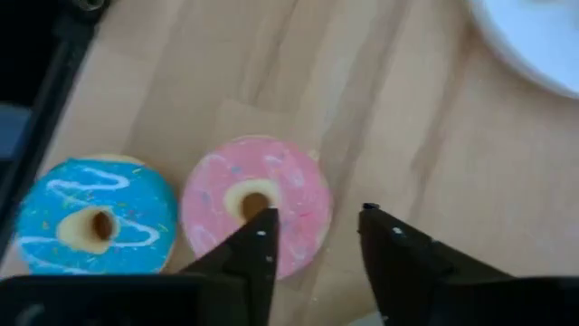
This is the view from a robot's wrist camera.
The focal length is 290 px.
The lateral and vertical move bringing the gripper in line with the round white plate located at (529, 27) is 146 mm to the right and 72 mm up.
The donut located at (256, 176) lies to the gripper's left.
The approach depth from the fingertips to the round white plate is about 114 mm.
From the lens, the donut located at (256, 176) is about 156 mm away.
